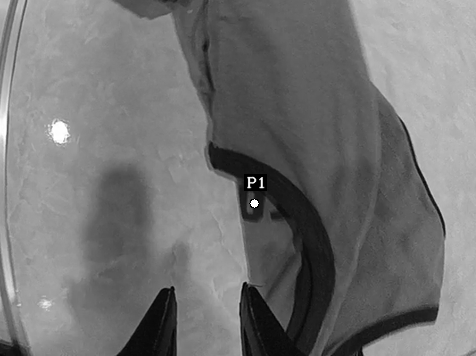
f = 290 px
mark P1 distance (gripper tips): 111 millimeters.
